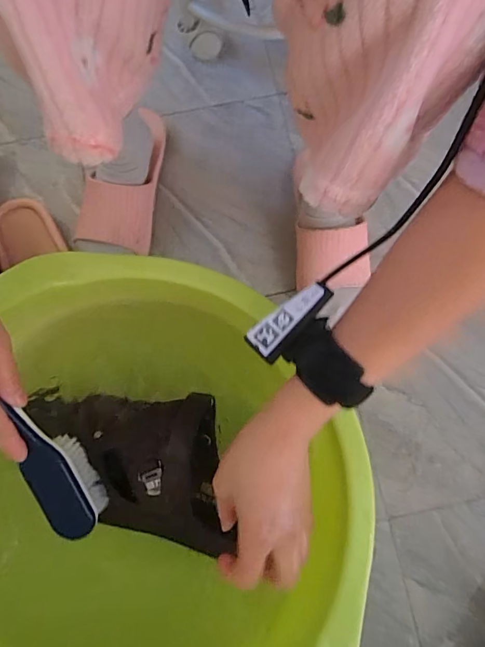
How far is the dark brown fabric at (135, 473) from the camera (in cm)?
35.7
